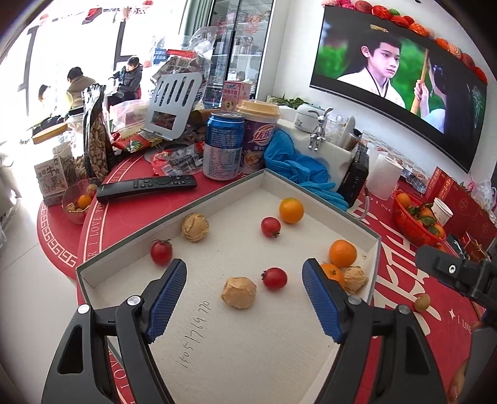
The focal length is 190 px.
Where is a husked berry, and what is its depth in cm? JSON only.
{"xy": [238, 292], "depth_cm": 14.5}
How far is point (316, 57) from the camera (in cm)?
129.6
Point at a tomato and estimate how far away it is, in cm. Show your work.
Pixel: (274, 279)
Edge pixels: (263, 284), (285, 272)
Apparent span = √((285 - 263)² + (284 - 272)²) = 25 px
Physical span ≈ 2.3 cm
Distance = focal length · physical span / apparent span = 190 · 2.3 / 25 = 17.5 cm
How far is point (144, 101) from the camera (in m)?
0.382
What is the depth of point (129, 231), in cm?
20.3
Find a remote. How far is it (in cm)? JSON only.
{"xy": [146, 186], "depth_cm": 25.0}
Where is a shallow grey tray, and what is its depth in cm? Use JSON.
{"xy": [236, 342], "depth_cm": 12.8}
